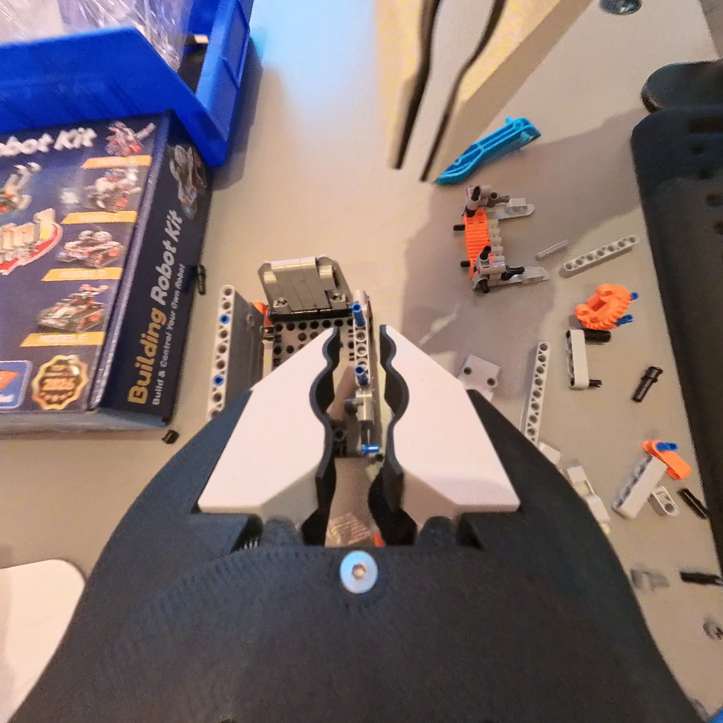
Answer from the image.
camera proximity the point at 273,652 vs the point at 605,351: point at 273,652
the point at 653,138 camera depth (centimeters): 22.5
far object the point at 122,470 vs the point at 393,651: point at 122,470
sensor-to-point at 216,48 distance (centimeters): 24.7
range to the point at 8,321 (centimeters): 18.2
